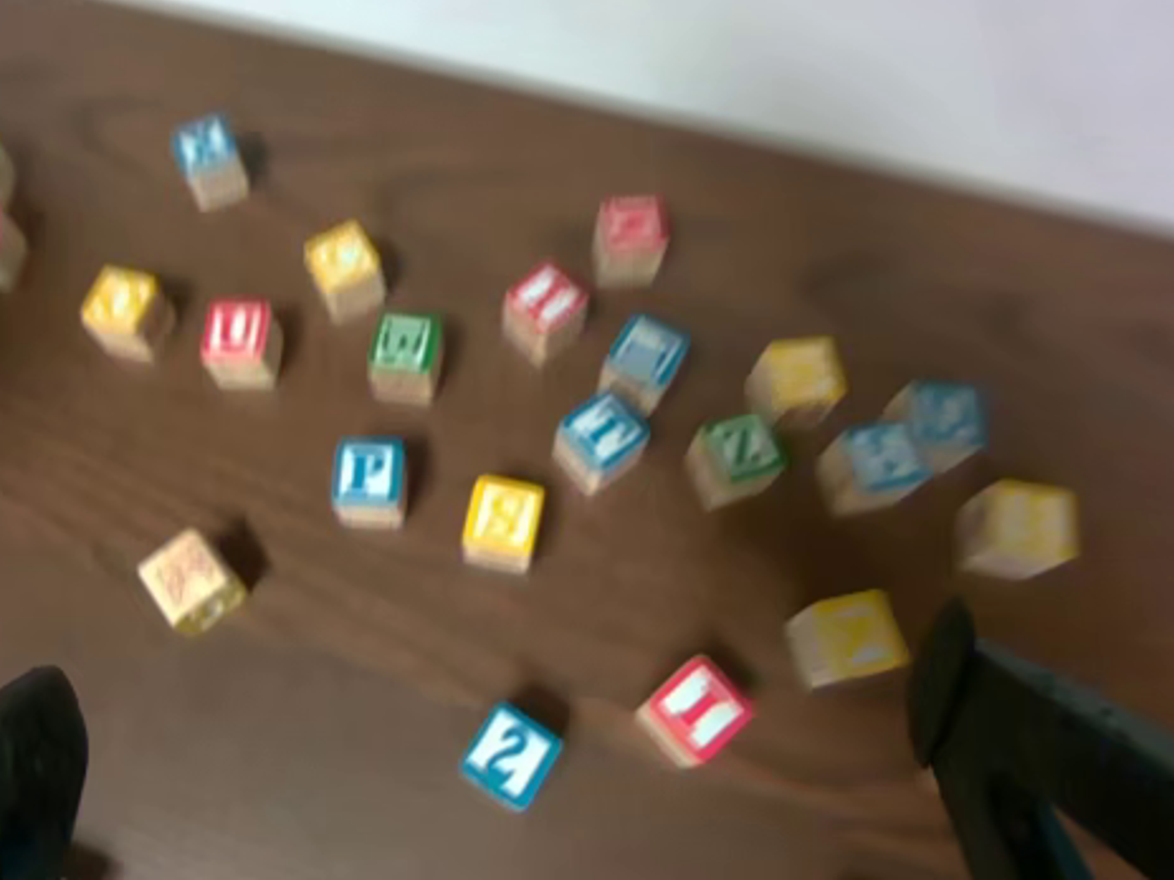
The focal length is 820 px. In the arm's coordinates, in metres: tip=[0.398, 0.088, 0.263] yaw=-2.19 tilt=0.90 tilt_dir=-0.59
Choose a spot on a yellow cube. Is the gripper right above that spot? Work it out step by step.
Yellow cube: at (507, 501)
Where the gripper would land: (500, 804)
Offset right in the picture ~ 0.003 m
Offset up in the picture ~ 0.120 m
Picture right, in the arm's axes = (cos(yaw), sin(yaw)) = (cos(-2.19), sin(-2.19)) = (-0.580, -0.814)
Picture up, in the arm's axes = (-sin(yaw), cos(yaw)) = (0.814, -0.580)
Move = offset right * picture right + offset up * picture up = 0.003 * (-0.580, -0.814) + 0.120 * (0.814, -0.580) = (0.096, -0.072) m
Goal = tip + move = (0.398, 0.088) + (0.096, -0.072) = (0.494, 0.016) m
Length of the move = sqrt(0.096**2 + (-0.072)**2) = 0.120 m
Lined up (within 0.02 m)? 0.120 >= 0.02, so no
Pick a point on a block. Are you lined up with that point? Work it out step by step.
Block: at (514, 752)
Where the gripper would land: (500, 804)
Offset right in the picture ~ 0.005 m
Offset up in the picture ~ 0.018 m
Picture right, in the arm's axes = (cos(yaw), sin(yaw)) = (cos(-2.19), sin(-2.19)) = (-0.580, -0.814)
Picture up, in the arm's axes = (-sin(yaw), cos(yaw)) = (0.814, -0.580)
Move = offset right * picture right + offset up * picture up = 0.005 * (-0.580, -0.814) + 0.018 * (0.814, -0.580) = (0.012, -0.015) m
Goal = tip + move = (0.398, 0.088) + (0.012, -0.015) = (0.410, 0.073) m
Length of the move = sqrt(0.012**2 + (-0.015)**2) = 0.019 m
Lined up (within 0.02 m)? 0.019 < 0.02, so yes
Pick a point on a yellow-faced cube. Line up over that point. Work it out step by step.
Yellow-faced cube: at (1020, 517)
Where the gripper would land: (500, 804)
Offset right in the picture ~ 0.223 m
Offset up in the picture ~ 0.113 m
Picture right, in the arm's axes = (cos(yaw), sin(yaw)) = (cos(-2.19), sin(-2.19)) = (-0.580, -0.814)
Picture up, in the arm's axes = (-sin(yaw), cos(yaw)) = (0.814, -0.580)
Move = offset right * picture right + offset up * picture up = 0.223 * (-0.580, -0.814) + 0.113 * (0.814, -0.580) = (-0.037, -0.247) m
Goal = tip + move = (0.398, 0.088) + (-0.037, -0.247) = (0.361, -0.159) m
Length of the move = sqrt((-0.037)**2 + (-0.247)**2) = 0.250 m
Lined up before moving (within 0.02 m)? 0.250 >= 0.02, so no
